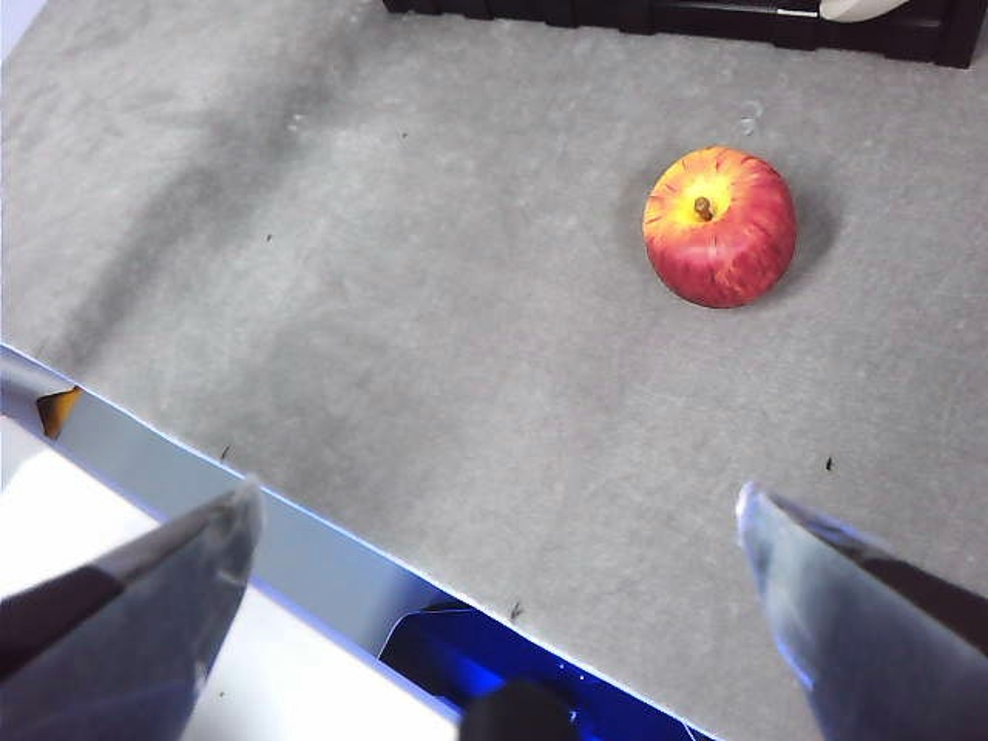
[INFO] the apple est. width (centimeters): 6.8
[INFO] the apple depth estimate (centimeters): 31.2
